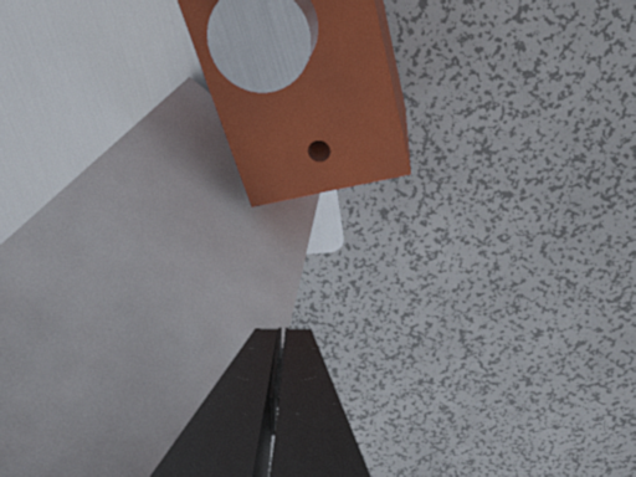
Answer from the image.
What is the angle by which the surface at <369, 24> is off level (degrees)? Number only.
0
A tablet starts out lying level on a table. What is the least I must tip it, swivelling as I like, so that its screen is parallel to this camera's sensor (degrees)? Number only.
30
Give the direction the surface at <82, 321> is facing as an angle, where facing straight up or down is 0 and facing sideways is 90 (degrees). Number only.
90
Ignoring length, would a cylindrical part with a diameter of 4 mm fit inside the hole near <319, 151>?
Yes
